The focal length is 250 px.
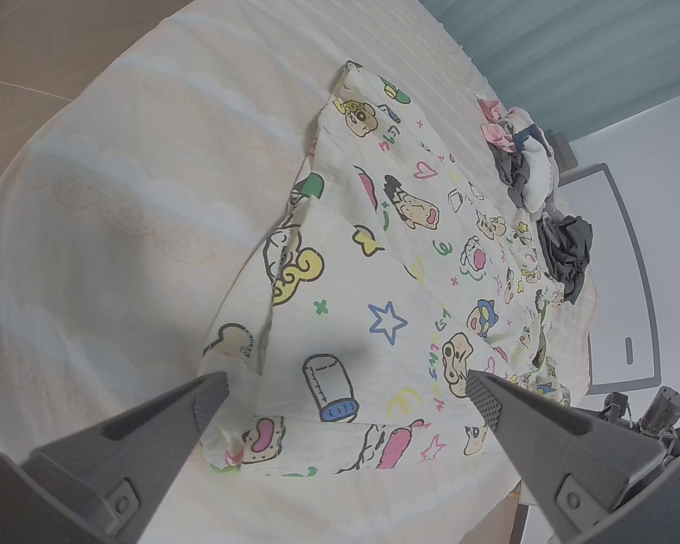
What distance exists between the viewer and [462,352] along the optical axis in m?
0.182

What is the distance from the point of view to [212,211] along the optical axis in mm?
117

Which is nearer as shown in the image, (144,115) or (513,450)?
(513,450)

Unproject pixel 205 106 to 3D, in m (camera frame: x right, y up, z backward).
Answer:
(-0.082, 0.098, -0.124)

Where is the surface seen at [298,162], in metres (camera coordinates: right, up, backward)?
(-0.028, 0.071, -0.157)

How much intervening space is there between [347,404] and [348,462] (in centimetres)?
2.8

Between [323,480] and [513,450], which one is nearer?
[513,450]

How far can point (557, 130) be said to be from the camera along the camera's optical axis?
1.387 meters

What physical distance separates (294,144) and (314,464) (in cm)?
18.2

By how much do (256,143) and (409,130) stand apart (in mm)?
170

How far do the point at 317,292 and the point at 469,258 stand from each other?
0.536 ft

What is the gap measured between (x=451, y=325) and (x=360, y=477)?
118mm

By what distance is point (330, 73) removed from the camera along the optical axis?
20.3 centimetres

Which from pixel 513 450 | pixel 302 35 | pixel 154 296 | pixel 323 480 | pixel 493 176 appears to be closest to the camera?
pixel 513 450

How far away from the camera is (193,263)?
106 millimetres

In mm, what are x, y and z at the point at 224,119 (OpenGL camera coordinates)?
(-71, 91, -130)

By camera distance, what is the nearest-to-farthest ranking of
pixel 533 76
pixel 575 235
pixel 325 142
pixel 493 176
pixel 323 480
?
pixel 323 480
pixel 325 142
pixel 493 176
pixel 575 235
pixel 533 76

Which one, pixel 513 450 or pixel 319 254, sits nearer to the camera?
pixel 513 450

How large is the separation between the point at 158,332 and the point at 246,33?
0.768 feet

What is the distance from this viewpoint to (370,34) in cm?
28.2

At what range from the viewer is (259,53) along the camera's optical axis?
0.515ft

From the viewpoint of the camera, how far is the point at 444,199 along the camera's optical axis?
22.8 centimetres

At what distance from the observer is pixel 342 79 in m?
0.192
